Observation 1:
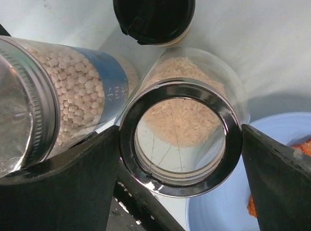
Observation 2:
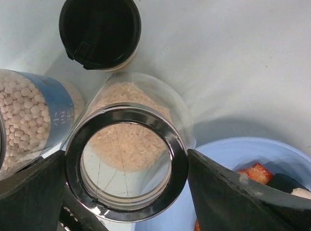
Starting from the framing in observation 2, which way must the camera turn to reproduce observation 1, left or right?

left

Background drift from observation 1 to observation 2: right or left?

left

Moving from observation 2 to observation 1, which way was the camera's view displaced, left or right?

left

